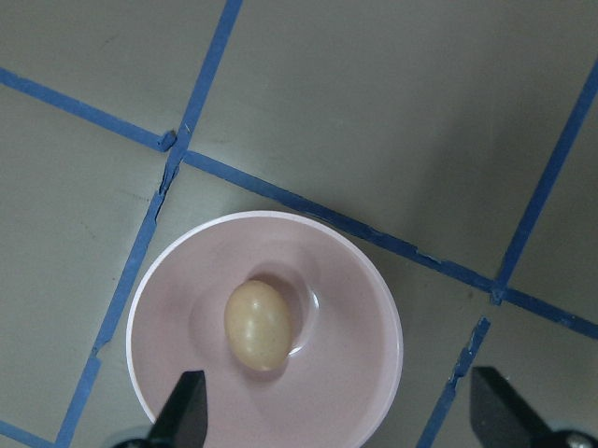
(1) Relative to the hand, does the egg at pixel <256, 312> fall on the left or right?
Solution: left
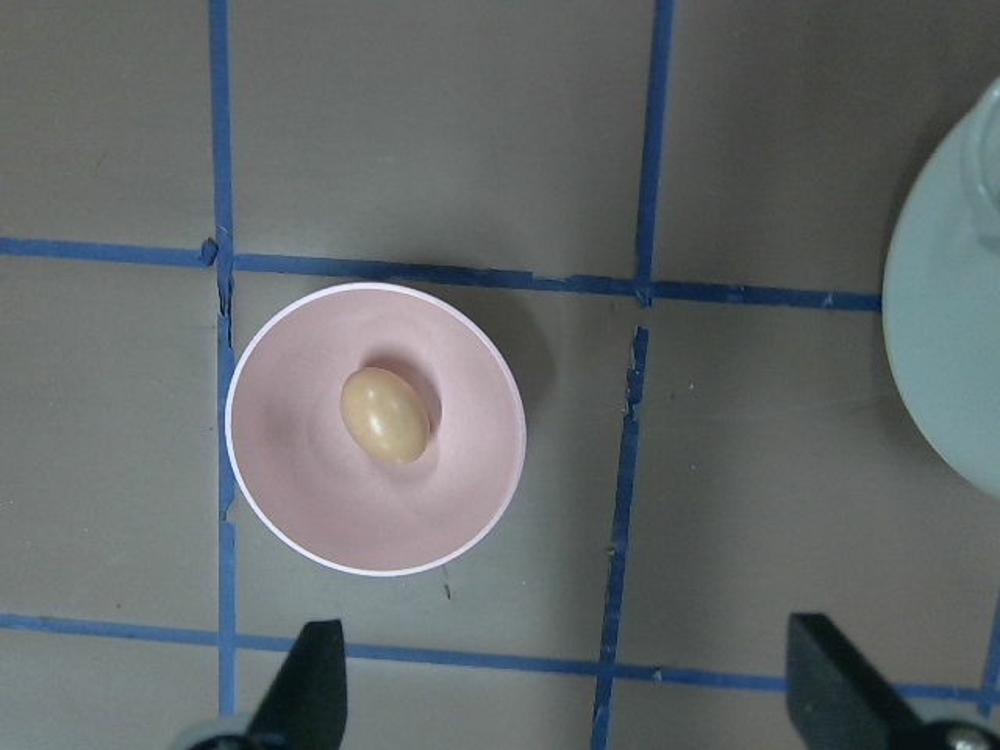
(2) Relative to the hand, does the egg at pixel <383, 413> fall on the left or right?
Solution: left
